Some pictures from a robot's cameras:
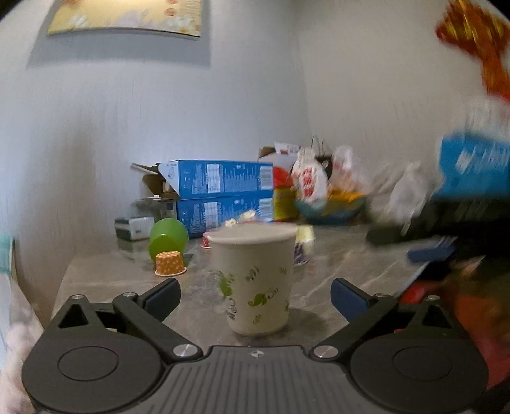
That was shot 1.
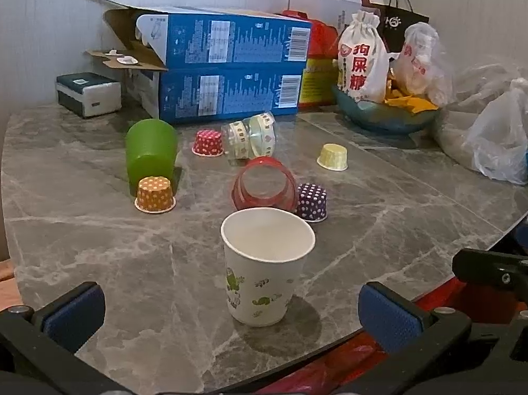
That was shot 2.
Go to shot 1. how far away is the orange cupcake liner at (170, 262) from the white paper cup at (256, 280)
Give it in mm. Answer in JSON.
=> {"estimate_mm": 208}
